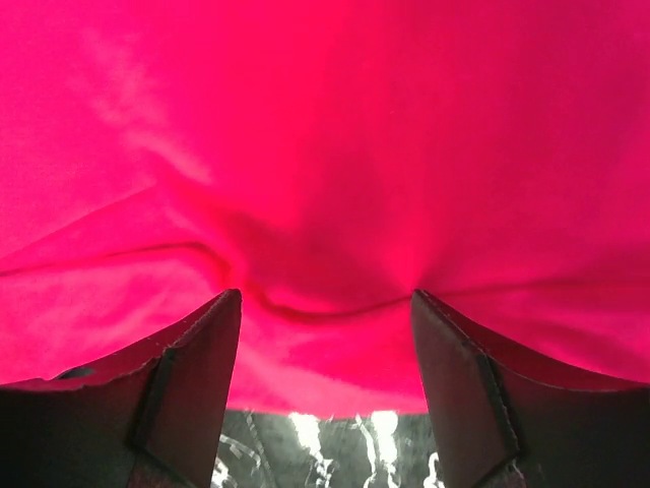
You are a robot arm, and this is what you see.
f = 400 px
approach-axis distance from the fingertips to the red cloth at <323, 158>:
1.5 inches.
